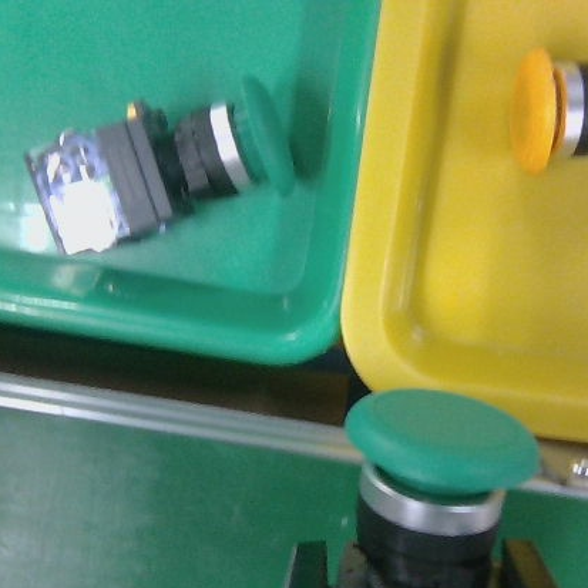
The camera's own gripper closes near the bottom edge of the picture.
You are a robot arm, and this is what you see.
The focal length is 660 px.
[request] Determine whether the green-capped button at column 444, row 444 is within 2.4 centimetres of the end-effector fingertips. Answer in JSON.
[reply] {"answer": false}
